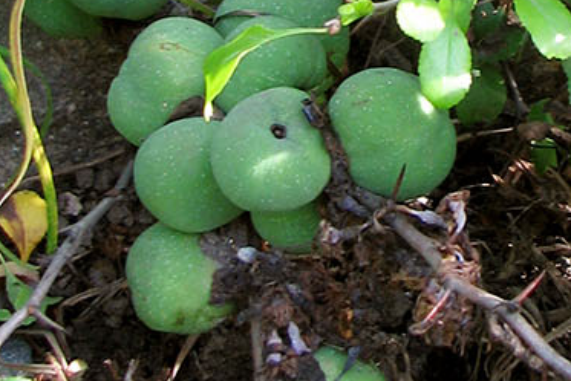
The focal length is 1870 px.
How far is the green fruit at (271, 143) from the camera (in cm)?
54.3
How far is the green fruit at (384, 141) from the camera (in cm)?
54.9
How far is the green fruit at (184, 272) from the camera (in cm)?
56.9
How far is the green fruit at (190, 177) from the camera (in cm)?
56.4
